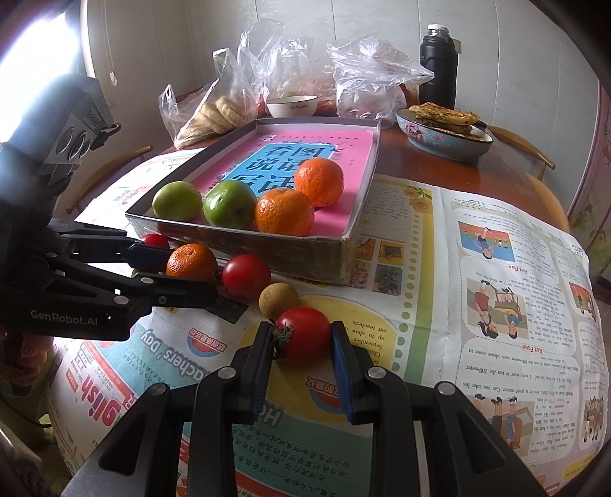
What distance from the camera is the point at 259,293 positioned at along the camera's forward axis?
5.75 inches

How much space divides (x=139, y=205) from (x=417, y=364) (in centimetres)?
28.7

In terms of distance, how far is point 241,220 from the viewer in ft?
0.536

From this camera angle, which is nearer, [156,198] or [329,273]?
[329,273]

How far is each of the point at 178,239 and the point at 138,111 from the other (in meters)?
1.212

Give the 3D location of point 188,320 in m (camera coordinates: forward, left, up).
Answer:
(0.145, 0.078, -0.037)

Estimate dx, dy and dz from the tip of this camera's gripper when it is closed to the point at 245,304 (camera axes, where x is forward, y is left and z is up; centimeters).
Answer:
(2.2, 3.9, 1.2)

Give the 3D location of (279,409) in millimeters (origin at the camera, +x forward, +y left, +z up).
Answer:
(104, 12, -73)

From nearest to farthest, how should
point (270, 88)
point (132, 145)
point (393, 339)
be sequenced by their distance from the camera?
point (393, 339) → point (270, 88) → point (132, 145)

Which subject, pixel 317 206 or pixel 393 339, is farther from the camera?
pixel 317 206

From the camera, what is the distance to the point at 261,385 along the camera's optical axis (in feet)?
0.266

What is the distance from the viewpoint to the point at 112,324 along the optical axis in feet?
0.232

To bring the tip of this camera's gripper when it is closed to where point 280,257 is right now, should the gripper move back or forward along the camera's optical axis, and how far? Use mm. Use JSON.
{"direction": "forward", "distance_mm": 19}

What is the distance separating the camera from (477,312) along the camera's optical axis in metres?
0.128

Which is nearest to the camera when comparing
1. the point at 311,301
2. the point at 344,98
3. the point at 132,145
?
the point at 311,301

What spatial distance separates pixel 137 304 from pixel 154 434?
6.6 centimetres

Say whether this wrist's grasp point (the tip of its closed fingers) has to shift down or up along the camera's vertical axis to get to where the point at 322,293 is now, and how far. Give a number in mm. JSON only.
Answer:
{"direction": "up", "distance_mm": 19}

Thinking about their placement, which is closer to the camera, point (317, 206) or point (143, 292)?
point (143, 292)

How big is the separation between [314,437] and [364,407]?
0.048 metres

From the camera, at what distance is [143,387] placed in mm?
110

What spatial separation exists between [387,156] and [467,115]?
7.96 inches

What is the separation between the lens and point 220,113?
1.401ft

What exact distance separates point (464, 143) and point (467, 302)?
0.266 metres

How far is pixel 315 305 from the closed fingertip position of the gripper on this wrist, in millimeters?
22

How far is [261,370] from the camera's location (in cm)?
8.3

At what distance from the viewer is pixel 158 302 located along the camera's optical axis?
0.351 ft

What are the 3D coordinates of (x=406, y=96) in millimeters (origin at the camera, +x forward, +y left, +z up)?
(405, -244, 402)
